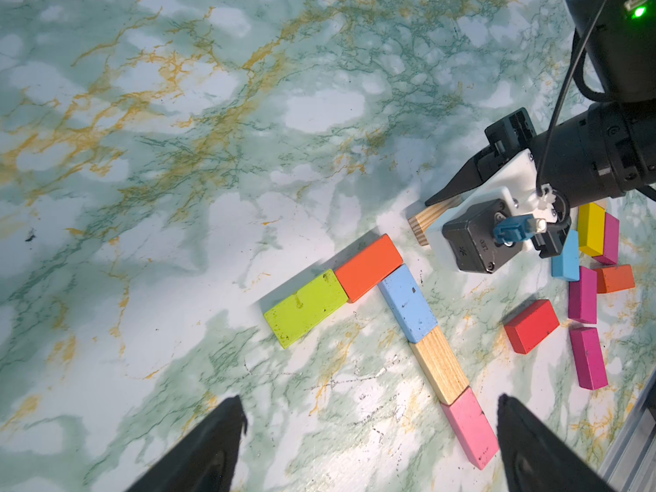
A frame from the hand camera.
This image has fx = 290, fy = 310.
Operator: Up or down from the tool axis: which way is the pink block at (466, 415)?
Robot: Down.
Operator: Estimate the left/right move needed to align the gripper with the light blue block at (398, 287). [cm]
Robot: Right 3.1 centimetres.
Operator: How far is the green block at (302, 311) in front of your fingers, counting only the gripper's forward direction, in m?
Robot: 0.118 metres.
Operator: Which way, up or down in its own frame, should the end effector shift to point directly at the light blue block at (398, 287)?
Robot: Down.
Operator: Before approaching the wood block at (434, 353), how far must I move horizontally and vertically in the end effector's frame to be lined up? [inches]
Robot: Right 2.4 inches / down 4.3 inches.
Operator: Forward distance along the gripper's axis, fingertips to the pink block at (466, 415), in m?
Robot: 0.108 metres.
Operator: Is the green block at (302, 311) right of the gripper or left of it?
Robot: Left.
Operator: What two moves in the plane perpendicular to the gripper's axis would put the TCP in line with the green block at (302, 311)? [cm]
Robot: Left 4.7 centimetres / down 5.5 centimetres.
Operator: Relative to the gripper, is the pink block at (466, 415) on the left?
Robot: No.
